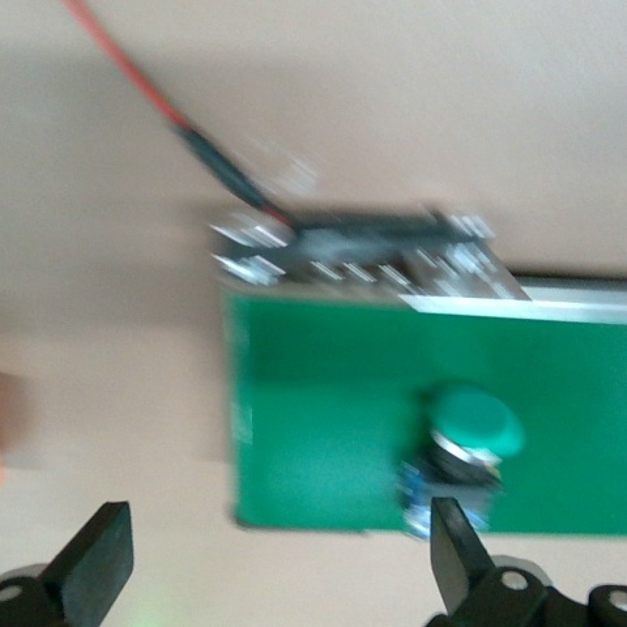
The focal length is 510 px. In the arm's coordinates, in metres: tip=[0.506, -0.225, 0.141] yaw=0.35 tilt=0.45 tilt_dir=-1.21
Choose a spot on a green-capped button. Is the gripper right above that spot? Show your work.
Green-capped button: at (469, 438)
Spot straight below the gripper: (292, 364)
Error right in the picture: about 0.081 m
Error up in the picture: about -0.029 m
Picture right, in the arm's axes = (cos(yaw), sin(yaw)) = (cos(0.35), sin(0.35)) = (0.939, 0.343)
Picture up, in the arm's axes = (-sin(yaw), cos(yaw)) = (-0.343, 0.939)
Move = error right * picture right + error up * picture up = 0.081 * (0.939, 0.343) + (-0.029) * (-0.343, 0.939) = (0.086, 0.001) m
Goal = tip + move = (0.506, -0.225) + (0.086, 0.001) = (0.592, -0.224) m
Distance to move = sqrt(0.086^2 + 0.001^2) = 0.086 m
Lined up (within 0.02 m)? 0.086 >= 0.02, so no
